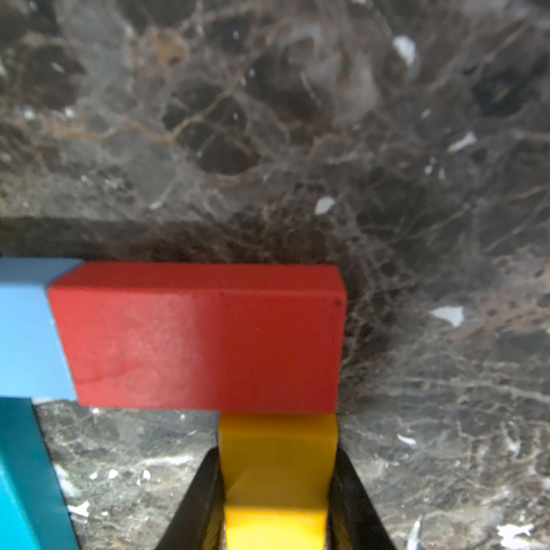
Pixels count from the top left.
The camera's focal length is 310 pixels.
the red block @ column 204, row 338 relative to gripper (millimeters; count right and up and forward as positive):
[-15, +49, -11]
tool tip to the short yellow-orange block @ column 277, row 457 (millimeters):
20
